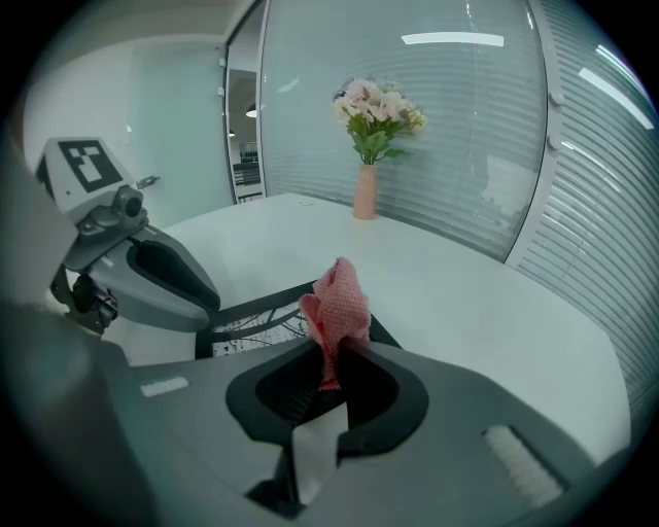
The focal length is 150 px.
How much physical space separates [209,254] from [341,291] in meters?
0.251

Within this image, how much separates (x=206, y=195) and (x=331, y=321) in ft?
5.983

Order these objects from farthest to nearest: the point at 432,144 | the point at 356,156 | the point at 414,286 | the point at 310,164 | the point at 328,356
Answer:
the point at 310,164 > the point at 356,156 > the point at 432,144 > the point at 414,286 > the point at 328,356

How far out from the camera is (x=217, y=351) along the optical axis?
9.8cm

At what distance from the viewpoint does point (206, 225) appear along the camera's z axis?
13.17 inches

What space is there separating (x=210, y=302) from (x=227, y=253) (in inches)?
5.56

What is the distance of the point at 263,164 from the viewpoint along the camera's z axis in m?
0.746

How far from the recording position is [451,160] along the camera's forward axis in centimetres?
24.5

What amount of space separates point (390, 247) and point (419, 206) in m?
0.180

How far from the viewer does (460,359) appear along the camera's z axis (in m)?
0.100

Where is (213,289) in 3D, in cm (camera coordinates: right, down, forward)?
(-10.6, 2.6, 12.0)

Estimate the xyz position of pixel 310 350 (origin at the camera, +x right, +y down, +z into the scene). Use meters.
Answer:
(-0.012, 0.054, 0.085)

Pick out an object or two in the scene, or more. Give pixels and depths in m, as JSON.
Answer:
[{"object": "bunched pink cloth", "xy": [336, 310], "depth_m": 0.099}]

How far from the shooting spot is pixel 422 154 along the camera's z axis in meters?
0.283

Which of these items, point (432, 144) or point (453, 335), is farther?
point (432, 144)

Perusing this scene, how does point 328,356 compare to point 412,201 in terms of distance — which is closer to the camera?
point 328,356

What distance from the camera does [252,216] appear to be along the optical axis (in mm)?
376

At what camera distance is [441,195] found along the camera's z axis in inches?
11.54
